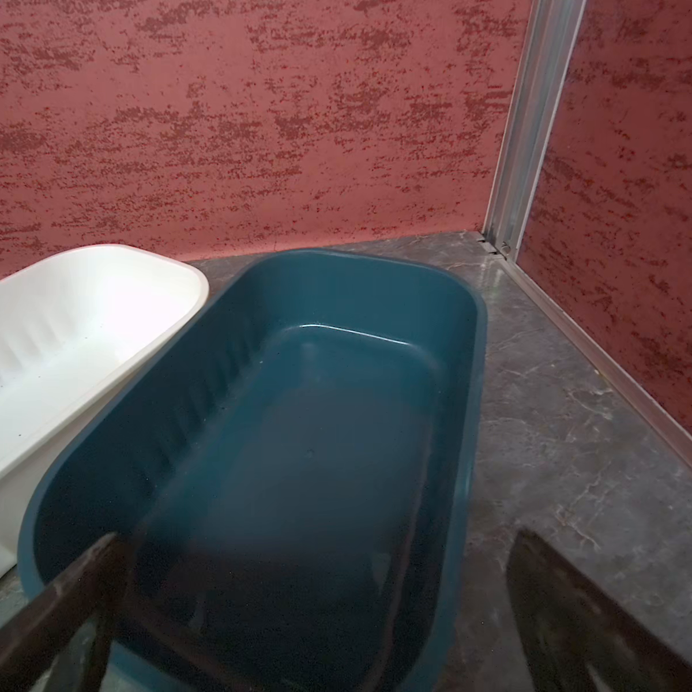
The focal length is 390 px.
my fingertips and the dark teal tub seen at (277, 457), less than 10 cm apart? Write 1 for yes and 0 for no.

0

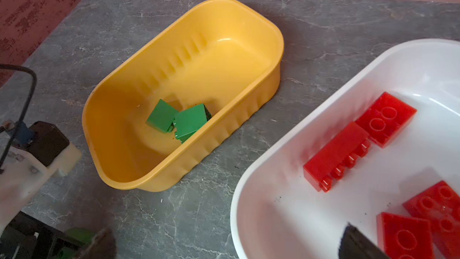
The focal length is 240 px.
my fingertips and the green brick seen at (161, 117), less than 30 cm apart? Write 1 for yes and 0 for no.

1

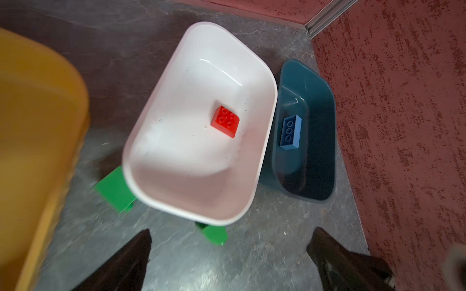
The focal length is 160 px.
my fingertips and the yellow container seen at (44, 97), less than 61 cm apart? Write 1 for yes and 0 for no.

1

